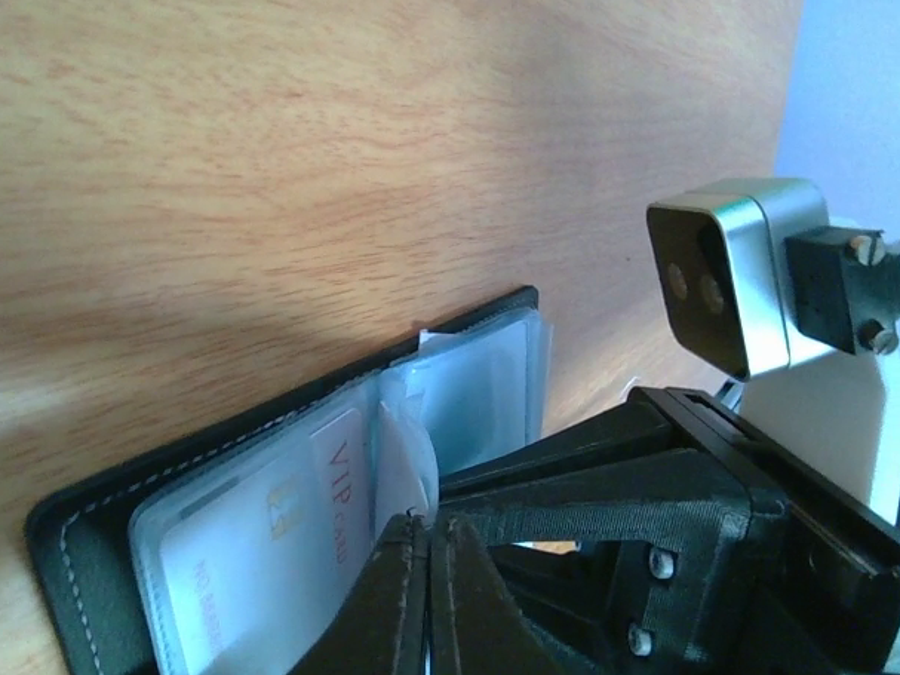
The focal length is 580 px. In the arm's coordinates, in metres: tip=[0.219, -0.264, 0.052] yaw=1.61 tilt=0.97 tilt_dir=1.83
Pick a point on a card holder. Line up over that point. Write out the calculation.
Card holder: at (79, 528)
Spot straight below the gripper: (285, 481)
Offset right in the image ≈ -0.036 m
Offset up in the image ≈ 0.005 m (as if seen from straight overhead; perspective puts the point's pixel below the landing spot)
Image right, in the arm's axes = (cos(yaw), sin(yaw)) = (cos(1.61), sin(1.61)) = (-0.039, 0.999)
Image up, in the arm's axes = (-sin(yaw), cos(yaw)) = (-0.999, -0.039)
Move = offset right * image right + offset up * image up = -0.036 * (-0.039, 0.999) + 0.005 * (-0.999, -0.039) = (-0.004, -0.036) m
Target = tip + move = (0.219, -0.264) + (-0.004, -0.036) = (0.215, -0.300) m
Distance to move = sqrt((-0.004)^2 + (-0.036)^2) = 0.036 m
Already lined up (within 0.02 m)? 0.036 >= 0.02, so no
